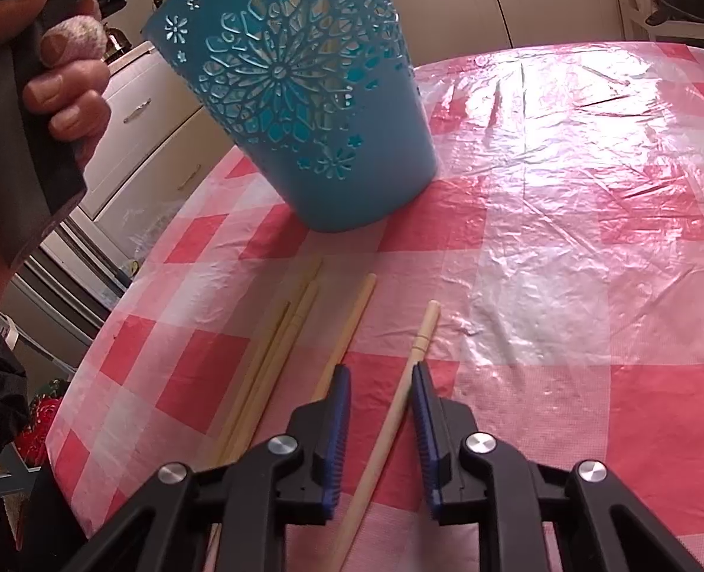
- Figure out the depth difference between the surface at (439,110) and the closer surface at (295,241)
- 3.4 cm
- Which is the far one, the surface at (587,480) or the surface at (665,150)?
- the surface at (665,150)
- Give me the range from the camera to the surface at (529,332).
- 12.0 cm
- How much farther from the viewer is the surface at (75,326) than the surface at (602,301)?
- 36.2 cm
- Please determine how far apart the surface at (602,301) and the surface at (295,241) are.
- 17.6 cm
